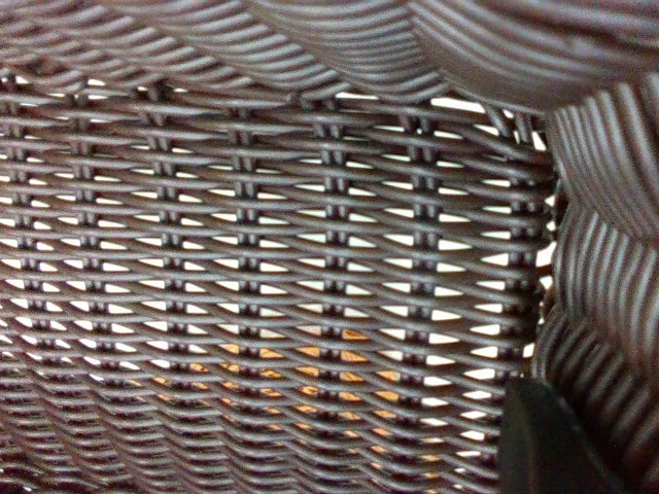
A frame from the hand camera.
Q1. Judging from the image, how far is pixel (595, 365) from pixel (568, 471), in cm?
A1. Looks like 3.1 cm.

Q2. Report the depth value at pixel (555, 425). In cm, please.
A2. It's roughly 10.2 cm from the lens.

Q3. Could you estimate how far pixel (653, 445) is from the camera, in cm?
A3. Approximately 10.3 cm.

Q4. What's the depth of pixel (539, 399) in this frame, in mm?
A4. Roughly 110 mm from the viewpoint.

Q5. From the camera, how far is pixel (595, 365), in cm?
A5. It's about 11.4 cm away.

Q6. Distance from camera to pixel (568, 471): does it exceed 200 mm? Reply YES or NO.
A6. NO.

